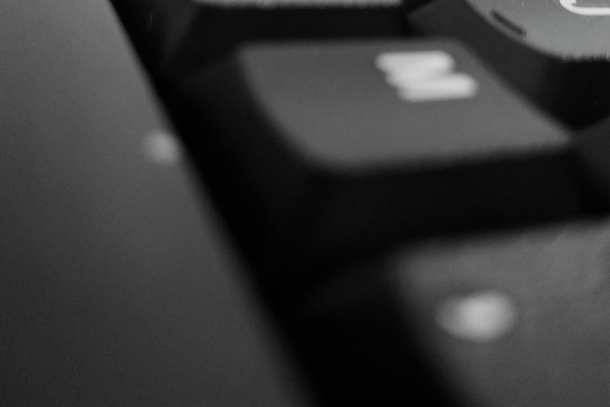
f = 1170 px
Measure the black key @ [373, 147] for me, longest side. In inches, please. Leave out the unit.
0.7
